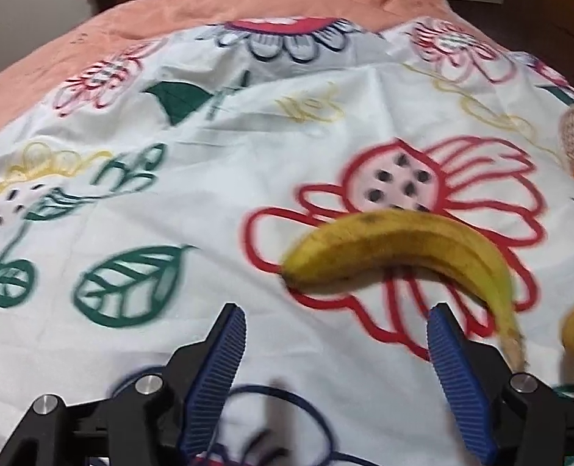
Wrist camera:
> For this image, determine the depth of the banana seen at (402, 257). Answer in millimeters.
184 mm.
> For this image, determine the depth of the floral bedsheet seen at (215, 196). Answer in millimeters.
232 mm.
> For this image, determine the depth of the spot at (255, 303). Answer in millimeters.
160 mm.
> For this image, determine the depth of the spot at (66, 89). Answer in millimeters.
502 mm.
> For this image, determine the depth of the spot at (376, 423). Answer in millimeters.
129 mm.
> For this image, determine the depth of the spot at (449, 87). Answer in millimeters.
310 mm.
